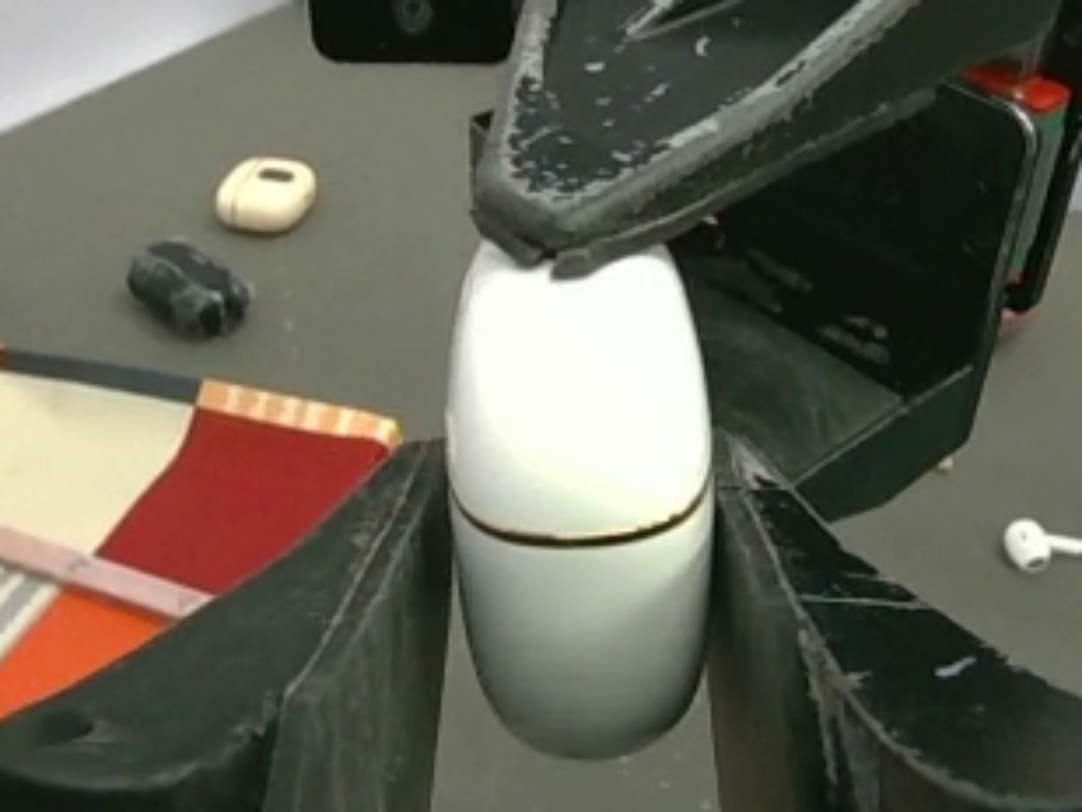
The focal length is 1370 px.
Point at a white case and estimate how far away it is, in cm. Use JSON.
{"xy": [579, 509], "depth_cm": 11.1}
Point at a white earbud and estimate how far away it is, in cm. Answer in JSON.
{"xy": [1034, 544], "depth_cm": 51.2}
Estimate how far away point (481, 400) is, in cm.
11.5
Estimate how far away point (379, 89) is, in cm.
86.1
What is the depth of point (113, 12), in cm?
87.8
